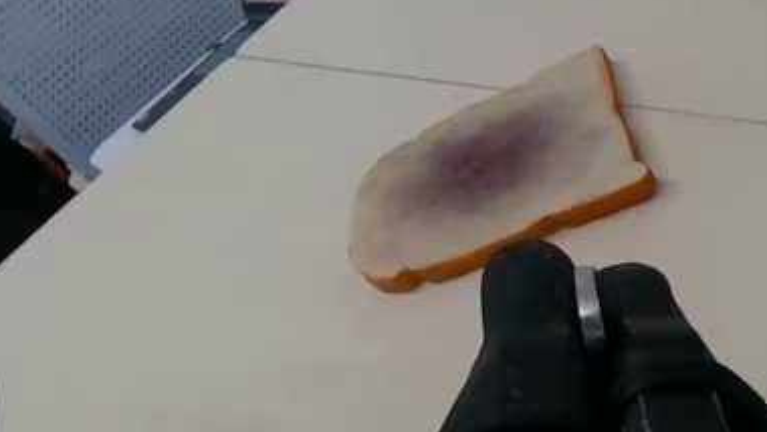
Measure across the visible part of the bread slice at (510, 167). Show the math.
Physical size ≈ 13.3 cm
Opposite edges: (352, 232), (625, 121)
Apparent size = √((625 - 352)² + (232 - 121)²) = 295 px
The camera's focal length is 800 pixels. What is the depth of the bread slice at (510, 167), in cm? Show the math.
Distance from the camera = focal length × physical size / apparent size = 800 × 13.3 / 295 = 36.1 cm
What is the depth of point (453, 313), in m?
0.31
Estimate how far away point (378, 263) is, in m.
0.34
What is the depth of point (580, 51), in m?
0.41
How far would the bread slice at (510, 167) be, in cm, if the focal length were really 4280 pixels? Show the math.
Distance from the camera = focal length × physical size / apparent size = 4280 × 13.3 / 295 = 193.0 cm
